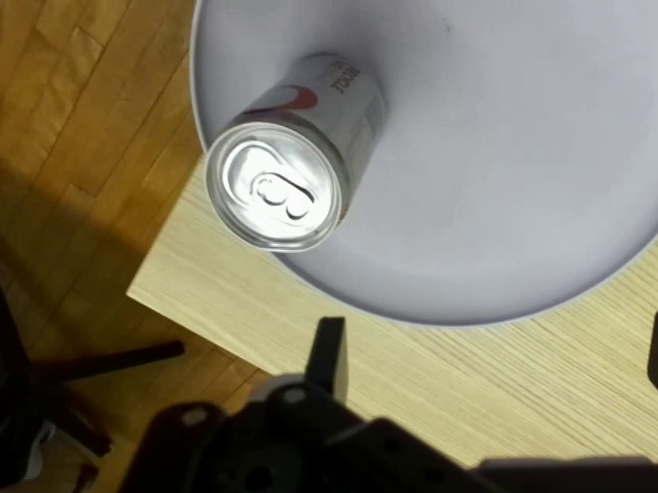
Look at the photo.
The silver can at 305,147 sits 208 millimeters from the camera.
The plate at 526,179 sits 312 millimeters from the camera.
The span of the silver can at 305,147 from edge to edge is 53 millimeters.
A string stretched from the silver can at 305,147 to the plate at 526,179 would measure 148 millimeters.
